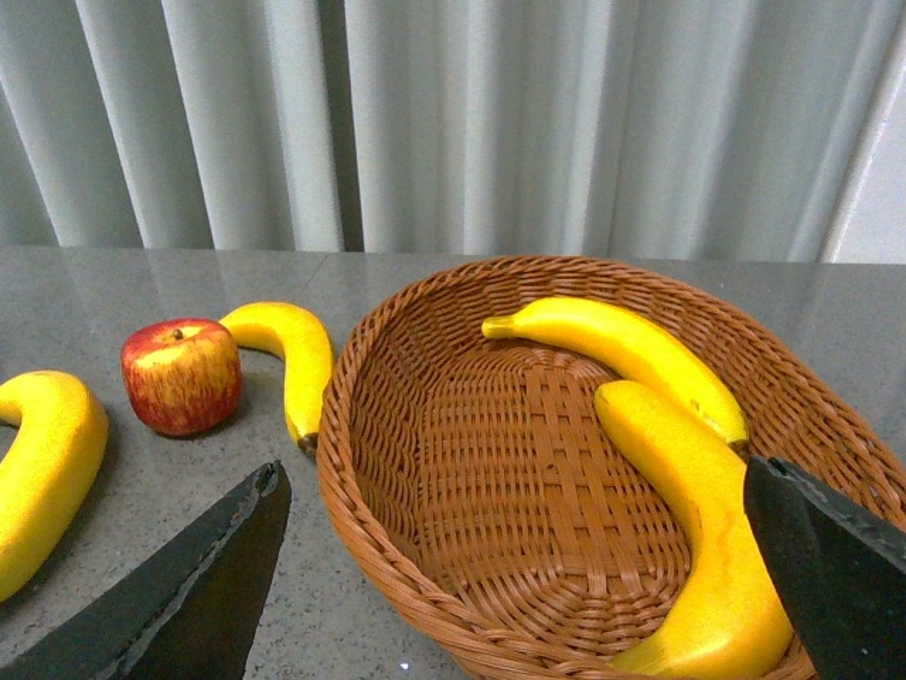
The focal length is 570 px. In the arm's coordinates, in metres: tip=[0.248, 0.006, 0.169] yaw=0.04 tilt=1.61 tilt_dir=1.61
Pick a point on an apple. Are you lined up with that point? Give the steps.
Apple: pixel (179, 373)
Going straight down, the gripper lands: below the image
Gap right in the image ≈ -0.173 m
Gap up in the image ≈ 0.208 m
Image right, in the arm's axes = (cos(yaw), sin(yaw)) = (cos(0.04), sin(0.04)) = (0.999, 0.040)
Image up, in the arm's axes = (-sin(yaw), cos(yaw)) = (-0.040, 0.999)
Move = gap right * image right + gap up * image up = -0.173 * (0.999, 0.040) + 0.208 * (-0.040, 0.999) = (-0.181, 0.201) m
Goal = tip + move = (0.248, 0.006) + (-0.181, 0.201) = (0.067, 0.207) m
Length of the move = sqrt((-0.181)^2 + 0.201^2) = 0.270 m
Lined up (within 0.02 m)? 0.270 >= 0.02, so no
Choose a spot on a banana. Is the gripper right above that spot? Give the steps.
Banana: pixel (290, 354)
Going straight down, the gripper lands: below the image
Gap right in the image ≈ -0.122 m
Gap up in the image ≈ 0.258 m
Image right, in the arm's axes = (cos(yaw), sin(yaw)) = (cos(0.04), sin(0.04)) = (0.999, 0.040)
Image up, in the arm's axes = (-sin(yaw), cos(yaw)) = (-0.040, 0.999)
Move = gap right * image right + gap up * image up = -0.122 * (0.999, 0.040) + 0.258 * (-0.040, 0.999) = (-0.132, 0.253) m
Goal = tip + move = (0.248, 0.006) + (-0.132, 0.253) = (0.116, 0.259) m
Length of the move = sqrt((-0.132)^2 + 0.253^2) = 0.285 m
Lined up (within 0.02 m)? 0.285 >= 0.02, so no
